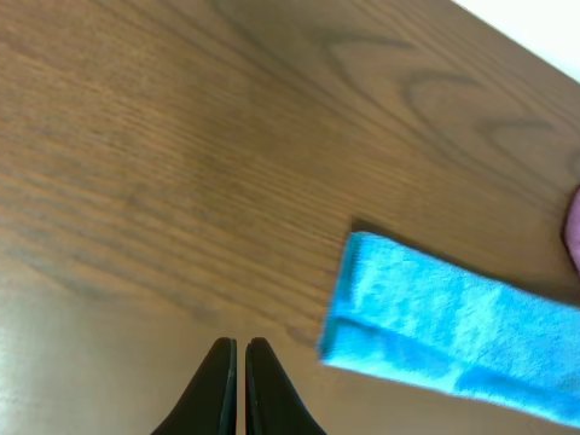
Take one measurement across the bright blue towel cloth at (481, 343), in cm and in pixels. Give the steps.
True size ≈ 11.3 cm
Edge pixels: (468, 396), (497, 281)
Size in pixels = √((497 − 468)² + (396 − 281)²) = 119 px
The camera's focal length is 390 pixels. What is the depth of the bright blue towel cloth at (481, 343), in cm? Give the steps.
Distance from the camera = focal length × true size ÷ size in pixels = 390 × 11.3 ÷ 119 = 37.0 cm
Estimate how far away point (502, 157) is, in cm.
39.7
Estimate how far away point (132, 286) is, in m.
0.275
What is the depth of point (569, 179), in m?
0.433
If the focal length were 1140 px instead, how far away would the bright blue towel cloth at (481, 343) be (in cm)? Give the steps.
Distance from the camera = focal length × true size ÷ size in pixels = 1140 × 11.3 ÷ 119 = 108.3 cm
